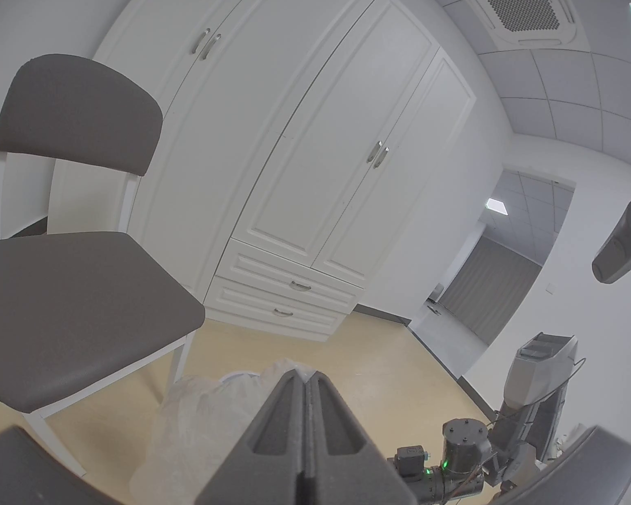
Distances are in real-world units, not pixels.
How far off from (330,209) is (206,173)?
0.519m

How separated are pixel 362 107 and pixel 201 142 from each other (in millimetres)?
638

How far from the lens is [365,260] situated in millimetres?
1105

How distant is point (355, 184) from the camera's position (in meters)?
0.907

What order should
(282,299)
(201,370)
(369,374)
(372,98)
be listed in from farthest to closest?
(369,374) → (282,299) → (372,98) → (201,370)

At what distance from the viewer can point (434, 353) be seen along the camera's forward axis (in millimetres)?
2114

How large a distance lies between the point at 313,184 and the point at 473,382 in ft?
7.574

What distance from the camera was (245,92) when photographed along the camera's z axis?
23.95 inches

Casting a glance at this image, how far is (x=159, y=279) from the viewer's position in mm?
383

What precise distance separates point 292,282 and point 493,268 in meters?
6.757

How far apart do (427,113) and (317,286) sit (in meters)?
1.022

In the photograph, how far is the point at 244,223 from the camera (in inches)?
31.81

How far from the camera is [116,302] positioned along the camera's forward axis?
0.848ft

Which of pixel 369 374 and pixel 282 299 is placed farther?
pixel 369 374

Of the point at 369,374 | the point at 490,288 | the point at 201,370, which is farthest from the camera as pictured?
the point at 490,288

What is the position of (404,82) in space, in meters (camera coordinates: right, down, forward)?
(0.406, -0.762, 0.765)

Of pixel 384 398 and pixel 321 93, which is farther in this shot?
pixel 384 398

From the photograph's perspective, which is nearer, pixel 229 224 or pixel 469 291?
pixel 229 224

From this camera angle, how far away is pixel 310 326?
117.3 cm

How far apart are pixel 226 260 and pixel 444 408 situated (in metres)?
1.782

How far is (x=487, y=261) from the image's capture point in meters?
5.201

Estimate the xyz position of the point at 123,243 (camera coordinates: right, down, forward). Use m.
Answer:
(-0.466, -0.029, 0.396)

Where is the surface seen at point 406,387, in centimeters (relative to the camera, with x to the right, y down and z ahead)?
(65.6, 93.5, 125.8)
